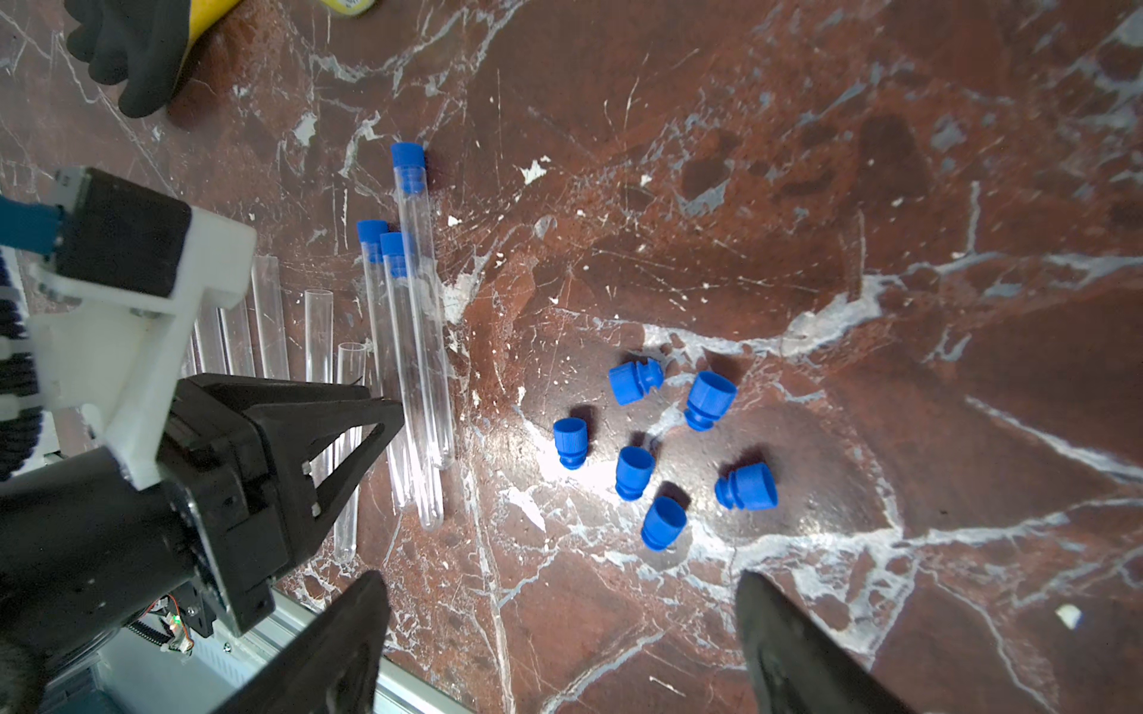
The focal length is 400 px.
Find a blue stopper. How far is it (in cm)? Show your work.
Position in the image: (712, 390)
Edges: (694, 429), (721, 376)
Size in pixels = √((721 - 694)² + (429 - 376)²) = 59 px
Physical size ≈ 2.3 cm
Distance = focal length · physical size / size in pixels = 400 · 2.3 / 59 = 15.6 cm
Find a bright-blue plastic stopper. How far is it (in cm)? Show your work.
Position in the image: (637, 462)
Edges: (624, 499), (641, 448)
Size in pixels = √((641 - 624)² + (499 - 448)²) = 54 px
Physical size ≈ 2.3 cm
Distance = focal length · physical size / size in pixels = 400 · 2.3 / 54 = 17.0 cm
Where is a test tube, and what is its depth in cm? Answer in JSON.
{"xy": [406, 152], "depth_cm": 19.6}
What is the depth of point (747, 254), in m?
0.153
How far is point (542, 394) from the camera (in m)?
0.201
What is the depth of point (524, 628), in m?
0.233
